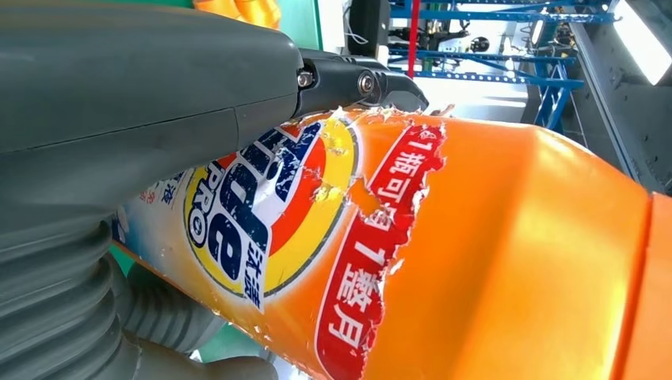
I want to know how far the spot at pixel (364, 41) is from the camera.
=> 40.8 in
